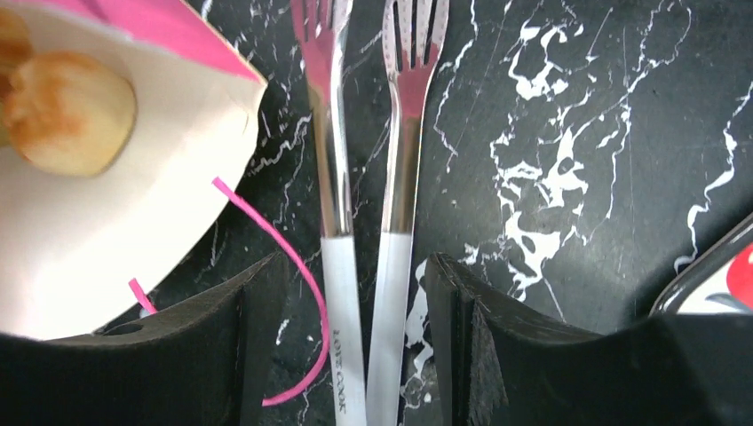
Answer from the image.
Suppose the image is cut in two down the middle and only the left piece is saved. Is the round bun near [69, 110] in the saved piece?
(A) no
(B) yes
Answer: B
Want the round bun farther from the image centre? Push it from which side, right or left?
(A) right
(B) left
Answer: A
